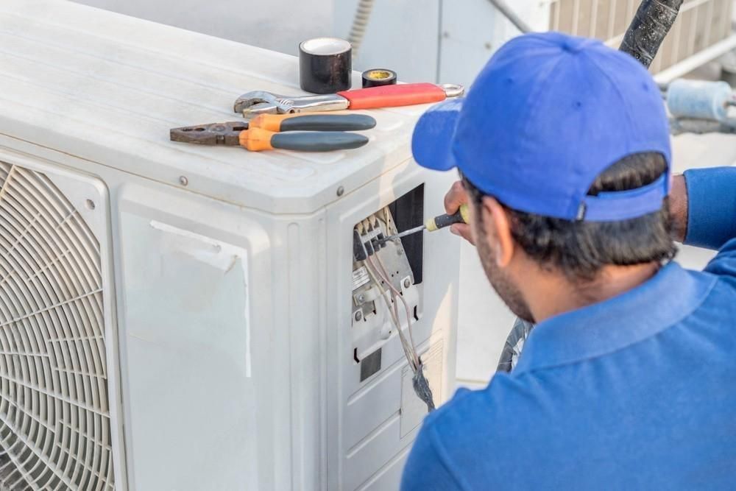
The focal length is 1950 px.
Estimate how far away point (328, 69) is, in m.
2.253
